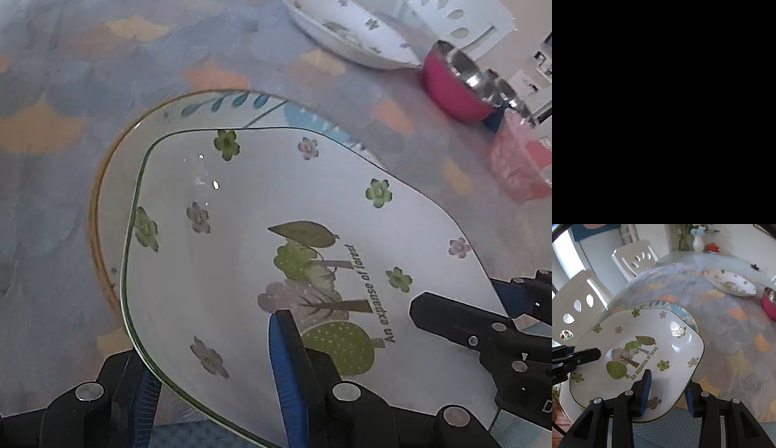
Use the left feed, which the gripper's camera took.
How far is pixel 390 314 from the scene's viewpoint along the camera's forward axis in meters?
0.176

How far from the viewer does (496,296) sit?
0.578ft

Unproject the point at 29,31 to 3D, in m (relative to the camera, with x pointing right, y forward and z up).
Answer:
(-0.194, 0.224, 0.162)

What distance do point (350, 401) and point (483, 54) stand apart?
901 mm

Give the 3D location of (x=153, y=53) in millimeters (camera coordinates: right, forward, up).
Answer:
(-94, 265, 139)

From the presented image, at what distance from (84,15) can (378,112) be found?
29.8 centimetres

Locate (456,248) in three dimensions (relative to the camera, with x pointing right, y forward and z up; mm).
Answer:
(109, 203, -14)

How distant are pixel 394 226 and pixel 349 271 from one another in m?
0.048

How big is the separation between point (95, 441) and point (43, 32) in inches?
11.92

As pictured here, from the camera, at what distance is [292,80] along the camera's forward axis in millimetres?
321

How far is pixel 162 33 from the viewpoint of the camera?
0.283 metres

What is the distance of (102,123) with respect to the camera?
0.209 meters

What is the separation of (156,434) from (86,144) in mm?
165

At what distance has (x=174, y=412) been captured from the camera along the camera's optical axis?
14.9cm

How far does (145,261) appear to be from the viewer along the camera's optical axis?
119 millimetres

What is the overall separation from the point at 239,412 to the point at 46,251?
0.124 m

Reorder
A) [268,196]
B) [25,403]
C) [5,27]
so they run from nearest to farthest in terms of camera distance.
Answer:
[25,403]
[268,196]
[5,27]

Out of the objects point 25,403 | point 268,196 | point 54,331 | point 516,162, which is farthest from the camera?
point 516,162

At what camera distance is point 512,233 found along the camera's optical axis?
377mm

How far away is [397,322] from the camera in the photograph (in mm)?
174

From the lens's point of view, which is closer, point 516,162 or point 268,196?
point 268,196

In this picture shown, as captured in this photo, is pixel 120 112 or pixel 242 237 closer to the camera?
pixel 242 237

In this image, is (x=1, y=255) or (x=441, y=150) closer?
(x=1, y=255)
